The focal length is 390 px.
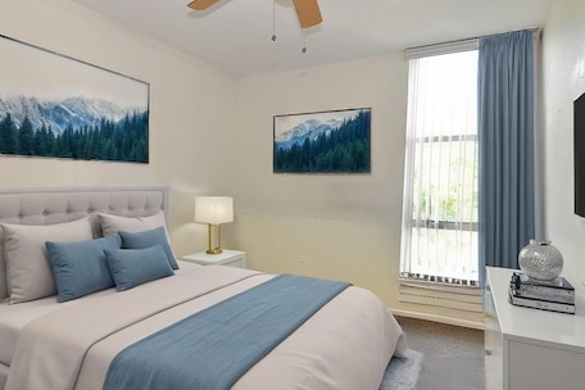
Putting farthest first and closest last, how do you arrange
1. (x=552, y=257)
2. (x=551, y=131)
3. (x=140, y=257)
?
(x=551, y=131)
(x=140, y=257)
(x=552, y=257)

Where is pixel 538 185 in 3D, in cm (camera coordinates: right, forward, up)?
(197, 347, 6)

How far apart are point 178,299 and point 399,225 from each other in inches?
98.7

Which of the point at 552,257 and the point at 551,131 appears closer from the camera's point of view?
the point at 552,257

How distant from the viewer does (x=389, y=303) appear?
13.4 ft

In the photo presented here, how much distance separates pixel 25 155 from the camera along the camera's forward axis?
247 cm

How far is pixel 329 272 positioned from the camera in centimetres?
433

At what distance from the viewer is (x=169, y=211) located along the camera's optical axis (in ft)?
12.1

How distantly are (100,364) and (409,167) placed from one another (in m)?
3.29

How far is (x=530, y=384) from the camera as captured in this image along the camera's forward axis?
4.62 ft

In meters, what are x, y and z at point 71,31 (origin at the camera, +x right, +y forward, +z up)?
(-1.62, 2.79, 1.19)

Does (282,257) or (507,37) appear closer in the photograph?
(507,37)

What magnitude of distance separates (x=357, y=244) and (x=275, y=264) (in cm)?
102

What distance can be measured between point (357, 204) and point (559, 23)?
210 centimetres

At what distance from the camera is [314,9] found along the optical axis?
2.32m

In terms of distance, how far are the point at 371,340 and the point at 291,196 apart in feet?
8.24

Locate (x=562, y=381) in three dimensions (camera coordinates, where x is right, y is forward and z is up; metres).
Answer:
(0.88, 1.38, -0.62)

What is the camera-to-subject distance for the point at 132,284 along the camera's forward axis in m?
2.43

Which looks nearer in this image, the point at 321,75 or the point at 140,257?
the point at 140,257

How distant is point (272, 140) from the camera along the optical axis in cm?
465

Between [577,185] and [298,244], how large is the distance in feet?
9.07

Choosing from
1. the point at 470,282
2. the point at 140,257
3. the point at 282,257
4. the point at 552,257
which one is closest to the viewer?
the point at 552,257

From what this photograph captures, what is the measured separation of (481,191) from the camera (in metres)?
3.64
